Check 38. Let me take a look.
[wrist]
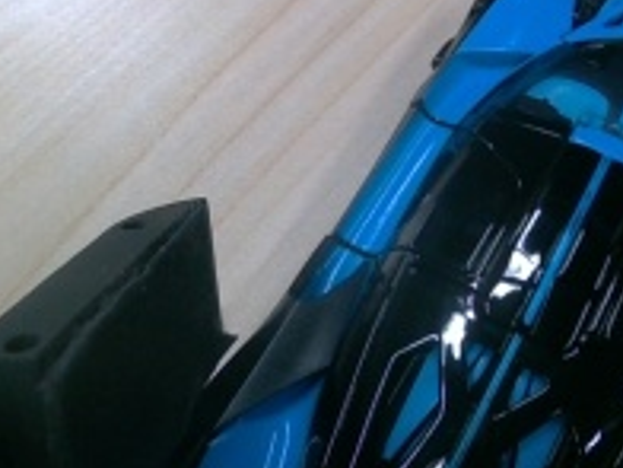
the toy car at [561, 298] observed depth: 0.086 m
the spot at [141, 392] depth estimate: 0.078 m
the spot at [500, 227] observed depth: 0.091 m
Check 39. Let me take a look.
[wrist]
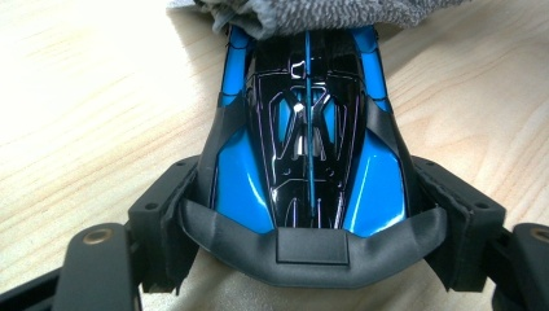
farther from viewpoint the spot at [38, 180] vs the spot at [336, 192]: the spot at [38, 180]
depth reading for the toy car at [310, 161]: 0.073 m
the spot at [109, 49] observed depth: 0.151 m
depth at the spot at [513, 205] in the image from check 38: 0.092 m
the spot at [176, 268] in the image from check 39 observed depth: 0.070 m
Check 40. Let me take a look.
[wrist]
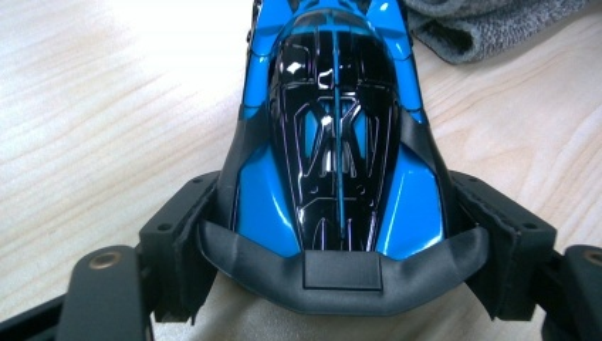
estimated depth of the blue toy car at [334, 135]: 0.075 m
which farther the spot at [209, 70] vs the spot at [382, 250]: the spot at [209, 70]
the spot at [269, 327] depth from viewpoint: 0.092 m
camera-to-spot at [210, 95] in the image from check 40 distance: 0.139 m
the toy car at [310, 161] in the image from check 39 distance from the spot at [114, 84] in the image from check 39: 0.116 m
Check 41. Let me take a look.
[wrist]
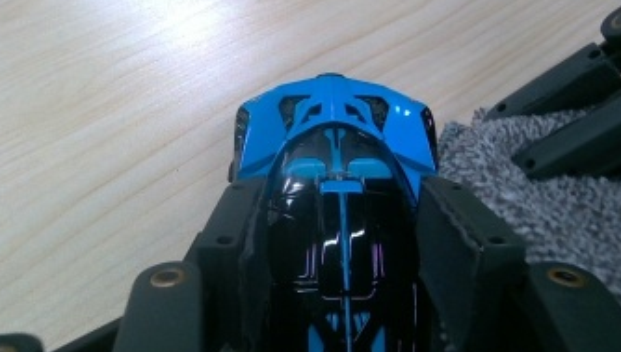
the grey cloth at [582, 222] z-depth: 0.099 m
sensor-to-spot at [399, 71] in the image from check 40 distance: 0.094 m
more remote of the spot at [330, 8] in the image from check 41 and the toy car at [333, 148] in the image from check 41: the spot at [330, 8] in the image from check 41
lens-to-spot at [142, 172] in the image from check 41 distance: 0.152 m
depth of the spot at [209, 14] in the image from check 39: 0.166 m
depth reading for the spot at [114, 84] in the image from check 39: 0.138 m
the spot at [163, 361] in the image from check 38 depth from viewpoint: 0.082 m
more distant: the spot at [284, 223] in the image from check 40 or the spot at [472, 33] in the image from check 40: the spot at [472, 33] in the image from check 40
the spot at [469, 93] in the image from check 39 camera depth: 0.136 m
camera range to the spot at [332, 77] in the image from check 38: 0.144 m
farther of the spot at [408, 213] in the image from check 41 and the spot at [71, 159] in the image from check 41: the spot at [71, 159] in the image from check 41
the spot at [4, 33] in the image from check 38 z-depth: 0.160 m
